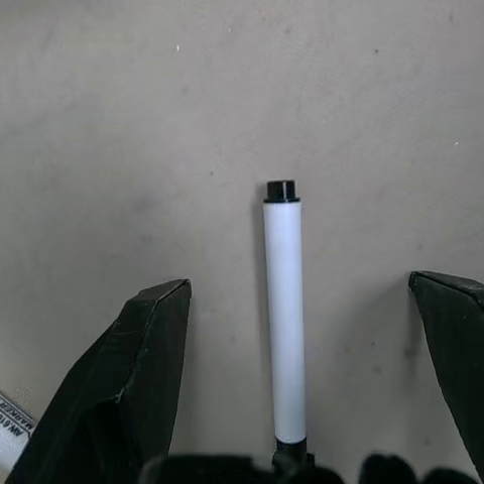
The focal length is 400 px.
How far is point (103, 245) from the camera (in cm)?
11.7
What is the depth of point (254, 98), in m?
0.109
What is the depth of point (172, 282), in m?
0.101
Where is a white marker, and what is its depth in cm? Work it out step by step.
Location: (286, 313)
Endpoints: (281, 180), (293, 461)
Apparent size = √((293 - 281)² + (461 - 180)²) = 281 px
Physical size ≈ 8.0 cm
Depth = focal length · physical size / apparent size = 400 · 8.0 / 281 = 11.4 cm
